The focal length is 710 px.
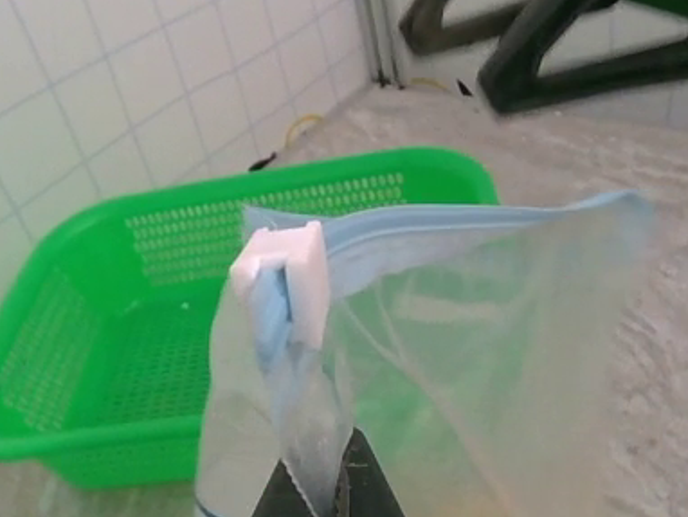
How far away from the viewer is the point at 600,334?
51.9 centimetres

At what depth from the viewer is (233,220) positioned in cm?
60.8

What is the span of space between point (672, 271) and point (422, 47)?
0.403 metres

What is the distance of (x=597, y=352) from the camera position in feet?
1.663

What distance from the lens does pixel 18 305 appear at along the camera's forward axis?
0.527 metres

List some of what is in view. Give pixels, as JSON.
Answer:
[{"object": "white slider", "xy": [285, 283]}, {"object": "zipper", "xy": [465, 224]}]

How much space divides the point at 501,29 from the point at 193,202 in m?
0.409

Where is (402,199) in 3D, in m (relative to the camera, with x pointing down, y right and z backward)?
(-0.050, 0.049, -0.593)

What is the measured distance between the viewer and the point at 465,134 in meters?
0.770

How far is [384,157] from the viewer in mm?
578

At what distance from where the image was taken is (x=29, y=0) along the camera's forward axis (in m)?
0.567

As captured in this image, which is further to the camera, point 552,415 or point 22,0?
point 22,0

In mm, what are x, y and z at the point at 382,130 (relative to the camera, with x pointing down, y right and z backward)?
(-148, 44, -814)

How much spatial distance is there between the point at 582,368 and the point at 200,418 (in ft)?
0.863

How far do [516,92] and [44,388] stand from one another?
1.509ft

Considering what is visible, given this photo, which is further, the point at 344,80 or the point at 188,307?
the point at 344,80

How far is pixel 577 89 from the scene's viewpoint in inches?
7.21

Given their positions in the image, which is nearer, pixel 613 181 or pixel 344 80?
pixel 613 181
